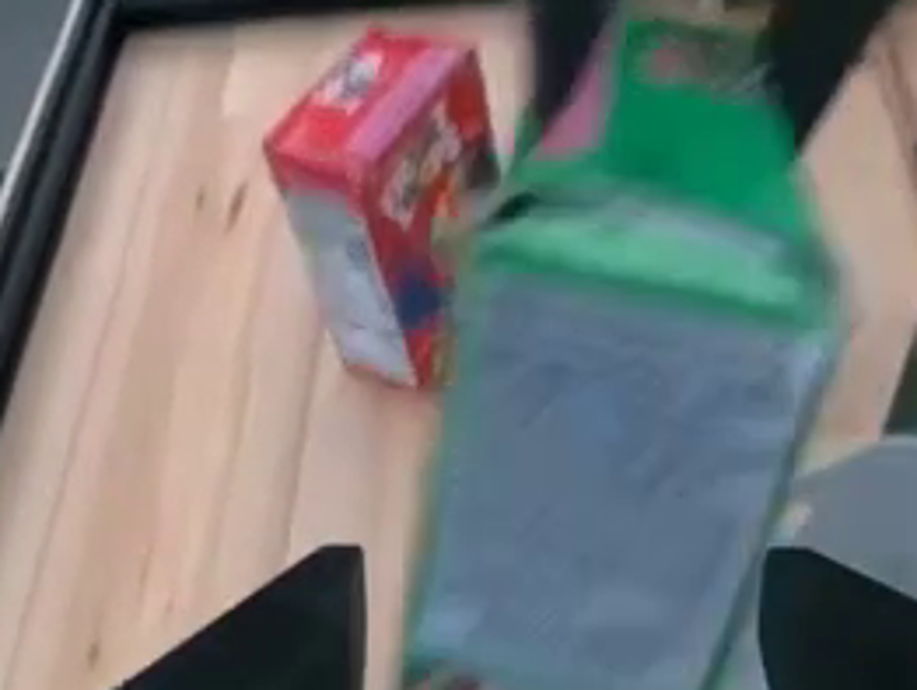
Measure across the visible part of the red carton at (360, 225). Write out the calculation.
True size ≈ 11.5 cm
Endpoints: (329, 334), (416, 35)
Apparent size = sqrt((416 - 329)^2 + (334 - 35)^2) = 311 px
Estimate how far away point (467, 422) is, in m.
0.125
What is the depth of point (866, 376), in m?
0.432
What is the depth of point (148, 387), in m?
0.474
